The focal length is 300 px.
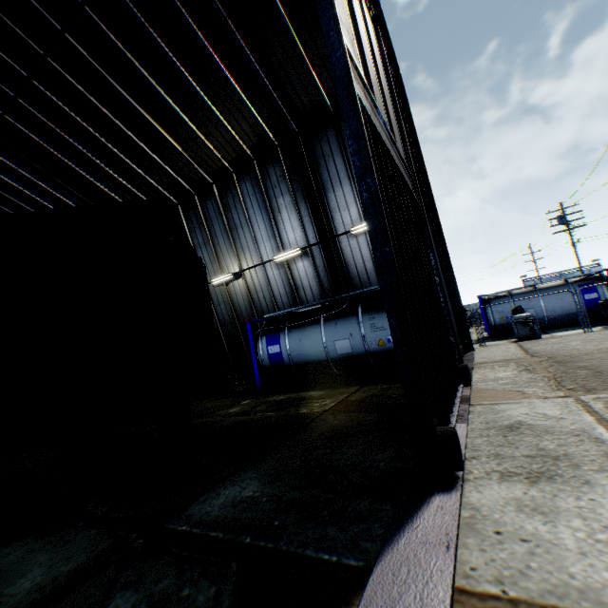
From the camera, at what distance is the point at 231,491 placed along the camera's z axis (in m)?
3.68

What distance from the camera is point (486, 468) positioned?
308cm

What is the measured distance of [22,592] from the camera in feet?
8.35

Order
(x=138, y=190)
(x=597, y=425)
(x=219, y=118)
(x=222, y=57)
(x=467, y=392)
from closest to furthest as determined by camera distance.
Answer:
(x=597, y=425) → (x=467, y=392) → (x=222, y=57) → (x=219, y=118) → (x=138, y=190)

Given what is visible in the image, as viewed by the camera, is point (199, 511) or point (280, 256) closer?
point (199, 511)

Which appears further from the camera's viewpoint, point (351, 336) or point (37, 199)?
point (37, 199)

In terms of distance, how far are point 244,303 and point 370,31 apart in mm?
12836

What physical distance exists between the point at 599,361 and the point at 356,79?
752 cm

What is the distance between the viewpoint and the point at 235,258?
55.3ft

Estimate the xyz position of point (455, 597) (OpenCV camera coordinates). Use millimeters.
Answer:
(876, 1694, 1757)

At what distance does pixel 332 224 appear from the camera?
45.9ft

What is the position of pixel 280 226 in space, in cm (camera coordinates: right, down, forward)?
(-116, -387, 1518)

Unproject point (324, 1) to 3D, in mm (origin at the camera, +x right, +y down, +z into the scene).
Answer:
(247, -3660, 3678)

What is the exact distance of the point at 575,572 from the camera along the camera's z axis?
1.77m

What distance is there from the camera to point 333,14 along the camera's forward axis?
11.8ft

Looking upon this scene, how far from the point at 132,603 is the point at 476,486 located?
2928 millimetres

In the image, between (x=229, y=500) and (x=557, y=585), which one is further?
(x=229, y=500)

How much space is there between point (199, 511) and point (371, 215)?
3.78 m

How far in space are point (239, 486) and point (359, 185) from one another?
389cm

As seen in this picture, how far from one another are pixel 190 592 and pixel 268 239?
14.5 metres

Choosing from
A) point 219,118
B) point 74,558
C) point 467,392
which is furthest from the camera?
point 219,118

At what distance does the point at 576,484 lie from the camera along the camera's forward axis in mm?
2570

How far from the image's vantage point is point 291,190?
14.5 metres
